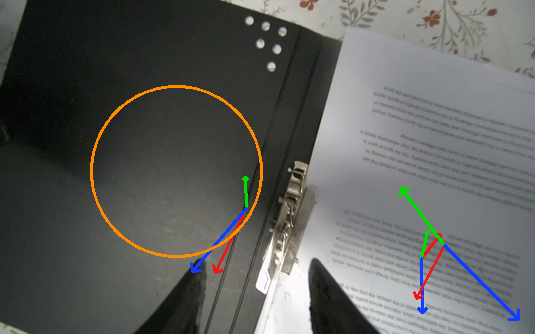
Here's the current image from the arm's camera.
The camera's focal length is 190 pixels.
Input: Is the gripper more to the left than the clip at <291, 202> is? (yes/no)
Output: yes
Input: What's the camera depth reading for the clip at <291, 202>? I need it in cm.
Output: 15.2 cm
